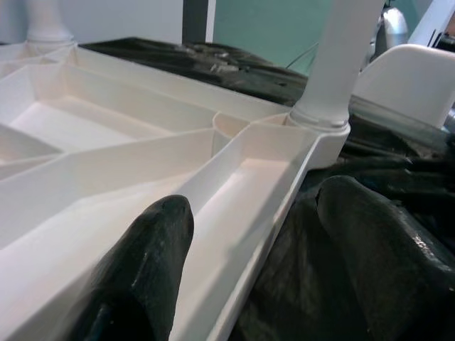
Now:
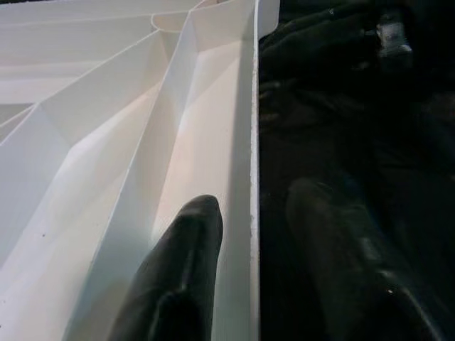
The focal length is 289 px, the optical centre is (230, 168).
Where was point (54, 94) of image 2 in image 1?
[156, 140]
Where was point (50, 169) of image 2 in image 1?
[135, 199]
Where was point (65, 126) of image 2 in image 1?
[154, 167]
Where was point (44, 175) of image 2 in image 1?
[131, 202]
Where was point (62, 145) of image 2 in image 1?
[147, 182]
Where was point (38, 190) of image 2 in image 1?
[125, 214]
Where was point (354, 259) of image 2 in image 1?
on the gripper
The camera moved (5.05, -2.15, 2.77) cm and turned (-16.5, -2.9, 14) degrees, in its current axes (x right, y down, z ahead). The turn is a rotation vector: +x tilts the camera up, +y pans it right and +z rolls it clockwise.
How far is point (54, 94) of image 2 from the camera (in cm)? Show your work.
Same point in image 1: (156, 140)
Lens distortion: small
With the camera's turn undone = (156, 140) rotated by (16.5, 2.9, -14) degrees = (152, 72)
Disparity in x = 152 - 54 = 98 px
Pixels from centre = 152 - 230 = -78 px
Depth = (focal length · move right - pixels from centre · move ahead) / disparity = (289 · 5.05 - (-78) · 2.77) / 98 = (1459.45 - (-216.06)) / 98 = 1675.51 / 98 = 17.1 cm
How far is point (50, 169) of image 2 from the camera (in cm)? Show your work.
Same point in image 1: (135, 199)
Lens distortion: small
With the camera's turn undone = (135, 199) rotated by (16.5, 2.9, -14) degrees = (151, 136)
Disparity in x = 151 - 50 = 101 px
Pixels from centre = 151 - 230 = -79 px
Depth = (focal length · move right - pixels from centre · move ahead) / disparity = (289 · 5.05 - (-79) · 2.77) / 101 = (1459.45 - (-218.83)) / 101 = 1678.28 / 101 = 16.6 cm
